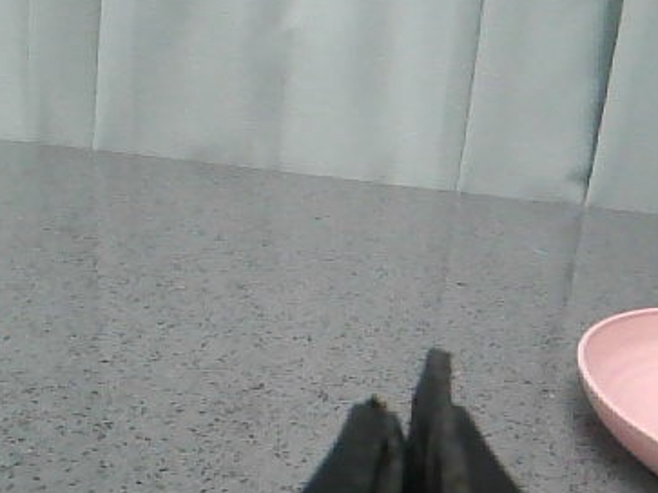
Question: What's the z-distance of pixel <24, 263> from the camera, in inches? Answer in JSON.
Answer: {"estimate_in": 20.0}

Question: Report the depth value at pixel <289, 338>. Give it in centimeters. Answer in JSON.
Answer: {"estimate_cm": 43.5}

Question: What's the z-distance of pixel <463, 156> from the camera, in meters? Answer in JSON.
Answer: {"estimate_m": 0.771}

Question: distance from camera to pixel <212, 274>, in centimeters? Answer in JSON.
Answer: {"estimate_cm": 51.5}

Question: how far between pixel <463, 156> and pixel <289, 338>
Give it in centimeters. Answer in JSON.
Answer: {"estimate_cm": 38.3}

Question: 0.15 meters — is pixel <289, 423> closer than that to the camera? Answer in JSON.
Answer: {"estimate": false}

